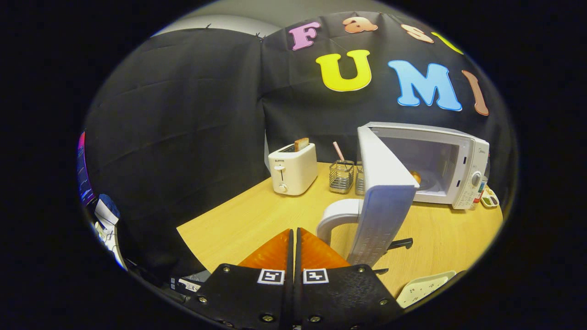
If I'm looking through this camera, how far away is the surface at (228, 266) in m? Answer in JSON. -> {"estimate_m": 0.066}
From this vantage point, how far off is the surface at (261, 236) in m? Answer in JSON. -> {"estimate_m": 0.346}
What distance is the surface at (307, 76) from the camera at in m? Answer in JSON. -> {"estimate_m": 0.700}
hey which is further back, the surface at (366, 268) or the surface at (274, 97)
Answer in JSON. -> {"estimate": "surface at (274, 97)"}
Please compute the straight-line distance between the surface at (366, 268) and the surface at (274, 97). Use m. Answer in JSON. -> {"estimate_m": 1.022}
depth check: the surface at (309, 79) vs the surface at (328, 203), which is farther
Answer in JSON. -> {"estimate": "surface at (309, 79)"}
